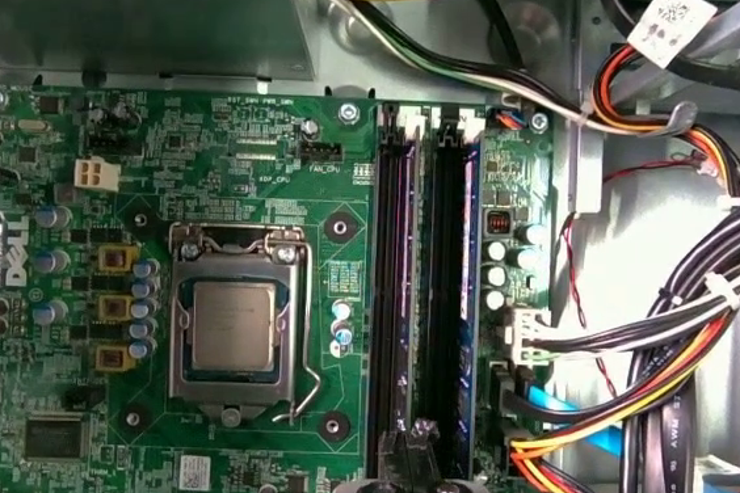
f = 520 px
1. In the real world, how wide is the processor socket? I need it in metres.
0.029 m
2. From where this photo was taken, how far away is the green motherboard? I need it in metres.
0.196 m
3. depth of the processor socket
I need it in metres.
0.189 m
